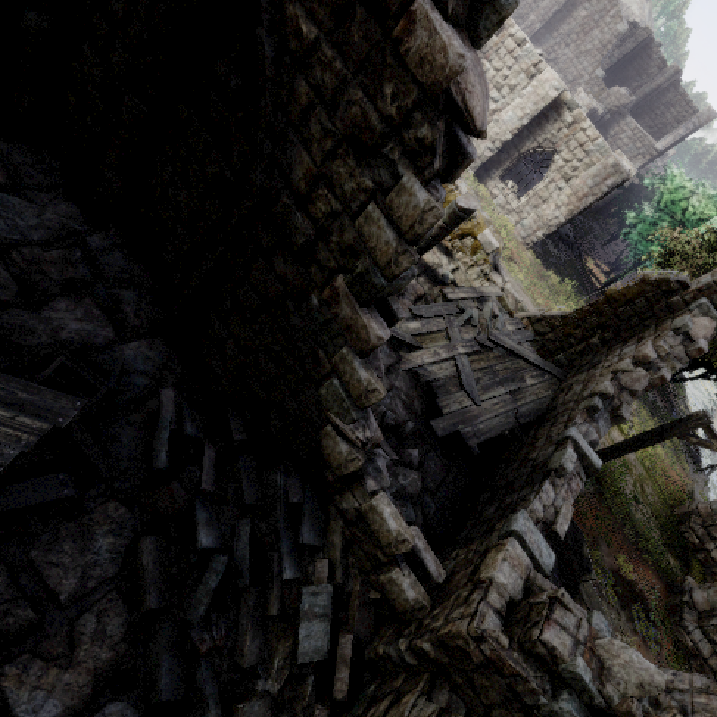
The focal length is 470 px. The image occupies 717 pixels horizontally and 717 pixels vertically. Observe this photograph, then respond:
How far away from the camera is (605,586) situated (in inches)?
513

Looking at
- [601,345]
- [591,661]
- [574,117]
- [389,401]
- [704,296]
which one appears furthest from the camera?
[574,117]

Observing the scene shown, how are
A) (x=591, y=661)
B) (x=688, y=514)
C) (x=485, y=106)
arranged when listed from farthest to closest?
(x=688, y=514) > (x=591, y=661) > (x=485, y=106)

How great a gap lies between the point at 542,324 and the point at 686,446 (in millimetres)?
22332

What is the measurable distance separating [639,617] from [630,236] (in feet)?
80.9

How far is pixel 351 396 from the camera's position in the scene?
5.16m

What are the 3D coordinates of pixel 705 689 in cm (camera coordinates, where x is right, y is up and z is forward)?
(315, -298, 419)

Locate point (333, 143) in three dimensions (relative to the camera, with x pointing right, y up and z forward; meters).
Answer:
(-0.21, 1.96, 4.20)

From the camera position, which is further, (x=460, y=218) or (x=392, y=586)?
(x=460, y=218)

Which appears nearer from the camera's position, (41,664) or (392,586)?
(41,664)

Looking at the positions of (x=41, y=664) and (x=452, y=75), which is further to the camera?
(x=41, y=664)

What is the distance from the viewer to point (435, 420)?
9.39m

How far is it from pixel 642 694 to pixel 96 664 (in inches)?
199

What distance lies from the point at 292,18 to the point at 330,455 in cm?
439

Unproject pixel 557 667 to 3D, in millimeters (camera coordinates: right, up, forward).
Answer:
(1918, -2933, 4526)

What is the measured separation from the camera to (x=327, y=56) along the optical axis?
3.90 m

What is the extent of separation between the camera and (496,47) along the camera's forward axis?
21819 millimetres

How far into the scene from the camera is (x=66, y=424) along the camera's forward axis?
480 cm

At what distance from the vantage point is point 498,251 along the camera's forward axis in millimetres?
13618

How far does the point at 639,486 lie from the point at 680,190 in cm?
1991

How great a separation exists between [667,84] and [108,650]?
5445 cm

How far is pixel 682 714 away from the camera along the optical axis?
4067 mm

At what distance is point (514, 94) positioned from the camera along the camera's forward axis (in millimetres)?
22149
